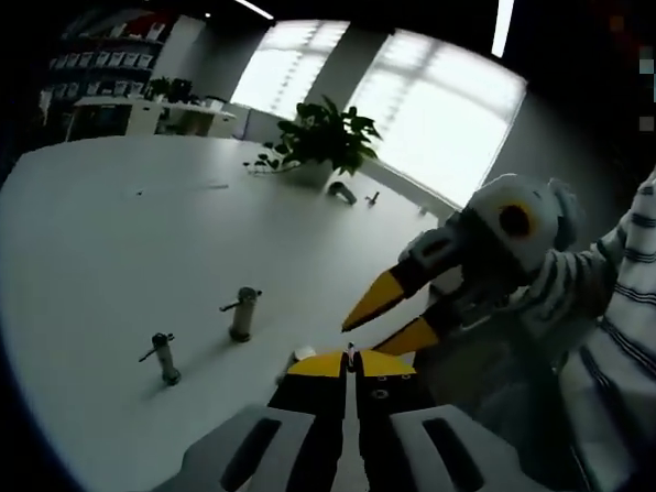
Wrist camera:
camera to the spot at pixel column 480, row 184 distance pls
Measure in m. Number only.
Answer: 1.943
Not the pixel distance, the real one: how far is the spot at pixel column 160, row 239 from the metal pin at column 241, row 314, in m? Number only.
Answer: 0.214
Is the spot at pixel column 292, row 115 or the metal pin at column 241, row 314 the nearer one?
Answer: metal pin at column 241, row 314
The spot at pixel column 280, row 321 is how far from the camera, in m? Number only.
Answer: 0.281
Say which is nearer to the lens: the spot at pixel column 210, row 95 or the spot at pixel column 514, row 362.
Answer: spot at pixel column 514, row 362
